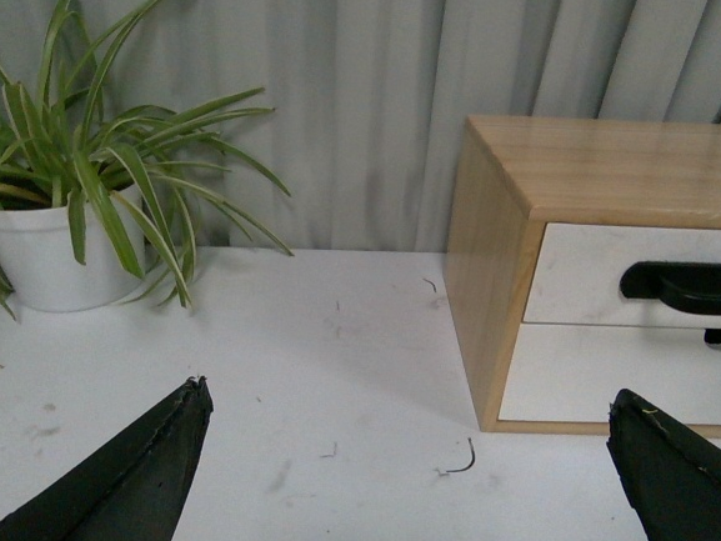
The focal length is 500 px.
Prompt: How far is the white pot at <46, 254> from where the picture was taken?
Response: About 49.9 centimeters

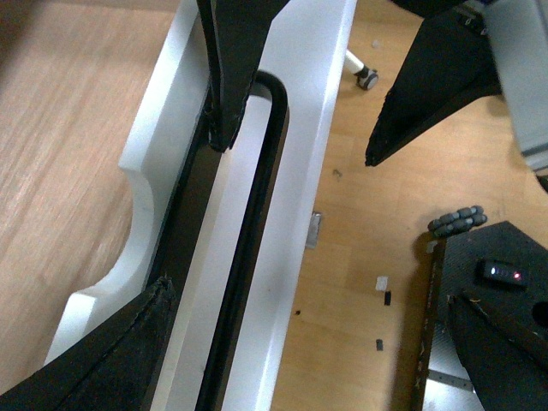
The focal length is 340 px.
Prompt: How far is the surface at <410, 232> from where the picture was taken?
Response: About 99.4 centimeters

